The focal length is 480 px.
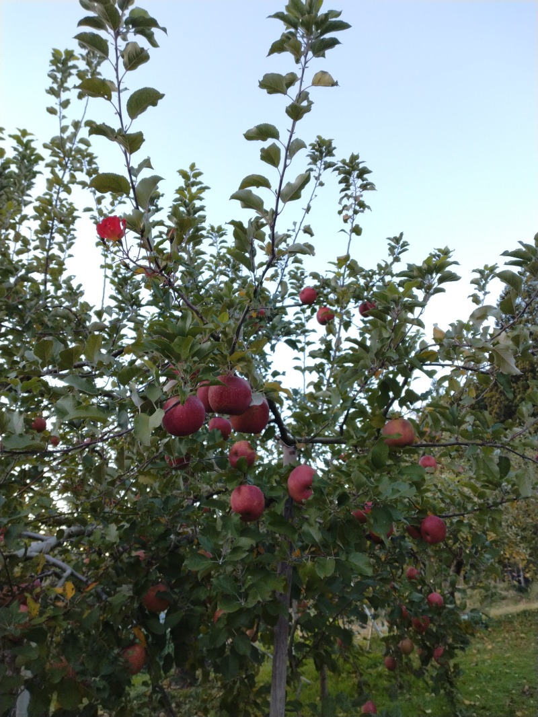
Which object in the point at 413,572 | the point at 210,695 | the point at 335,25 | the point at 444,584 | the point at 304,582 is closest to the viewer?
the point at 335,25

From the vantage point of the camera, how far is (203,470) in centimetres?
270

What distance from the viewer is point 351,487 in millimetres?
2146

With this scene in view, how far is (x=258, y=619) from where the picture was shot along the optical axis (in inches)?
96.1

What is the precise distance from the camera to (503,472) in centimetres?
199

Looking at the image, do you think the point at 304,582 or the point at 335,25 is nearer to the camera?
the point at 335,25

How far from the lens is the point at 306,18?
1494 millimetres

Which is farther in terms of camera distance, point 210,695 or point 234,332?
point 210,695

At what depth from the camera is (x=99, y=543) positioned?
248 cm

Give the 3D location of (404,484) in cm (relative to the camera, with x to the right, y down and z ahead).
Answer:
(46, 43, 165)

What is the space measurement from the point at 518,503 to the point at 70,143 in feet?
28.8

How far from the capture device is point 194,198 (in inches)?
142

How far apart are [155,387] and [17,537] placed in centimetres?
141

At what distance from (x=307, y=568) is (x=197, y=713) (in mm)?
1650

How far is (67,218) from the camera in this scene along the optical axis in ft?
14.3

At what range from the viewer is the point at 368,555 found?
2656 mm

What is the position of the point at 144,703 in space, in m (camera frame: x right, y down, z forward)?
(-0.66, 1.85, 2.60)

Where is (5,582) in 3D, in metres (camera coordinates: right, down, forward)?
(-1.31, 1.11, 2.41)

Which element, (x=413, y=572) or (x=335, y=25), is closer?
(x=335, y=25)

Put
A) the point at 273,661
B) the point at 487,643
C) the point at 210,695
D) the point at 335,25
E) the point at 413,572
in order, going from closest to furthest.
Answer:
1. the point at 335,25
2. the point at 273,661
3. the point at 210,695
4. the point at 413,572
5. the point at 487,643

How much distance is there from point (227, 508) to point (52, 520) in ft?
4.63

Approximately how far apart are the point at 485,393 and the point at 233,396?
124 cm

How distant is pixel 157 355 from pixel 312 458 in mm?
1634
